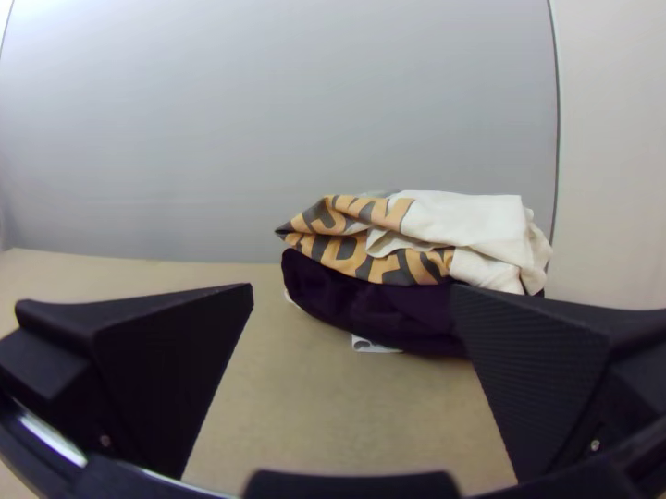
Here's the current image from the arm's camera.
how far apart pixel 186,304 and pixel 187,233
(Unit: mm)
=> ~695 millimetres
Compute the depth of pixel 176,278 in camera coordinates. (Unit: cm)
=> ~50.5 centimetres
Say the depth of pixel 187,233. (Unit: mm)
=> ~692 millimetres
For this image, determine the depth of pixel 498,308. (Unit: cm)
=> ~7.5 centimetres
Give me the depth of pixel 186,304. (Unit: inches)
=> ~2.8 inches
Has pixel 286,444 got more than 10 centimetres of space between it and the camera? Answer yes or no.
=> Yes
